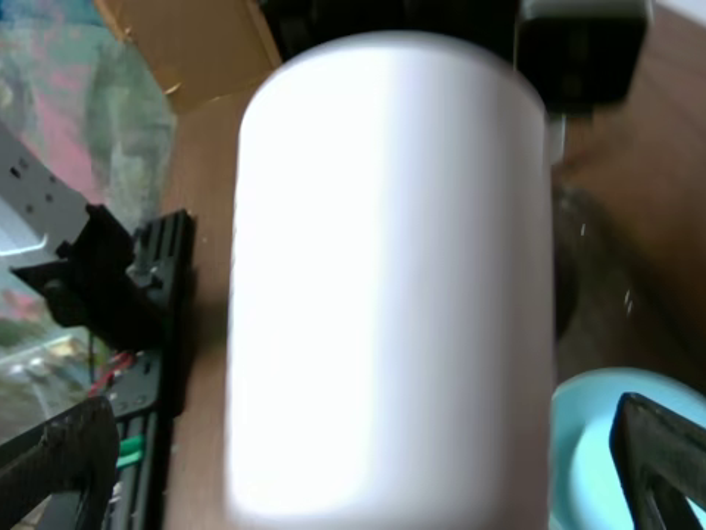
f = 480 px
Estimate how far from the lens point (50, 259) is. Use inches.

15.6 inches

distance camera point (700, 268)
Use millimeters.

385 millimeters

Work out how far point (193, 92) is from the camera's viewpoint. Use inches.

35.9 inches

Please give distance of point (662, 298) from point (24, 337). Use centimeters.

153.3 centimeters

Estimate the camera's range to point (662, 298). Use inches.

14.9 inches

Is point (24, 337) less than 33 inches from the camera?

no

